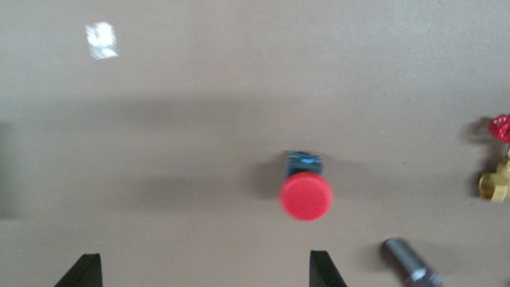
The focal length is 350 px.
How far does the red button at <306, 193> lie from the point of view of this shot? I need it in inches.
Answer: 10.4 in
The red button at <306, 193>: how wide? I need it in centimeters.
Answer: 3.9 cm
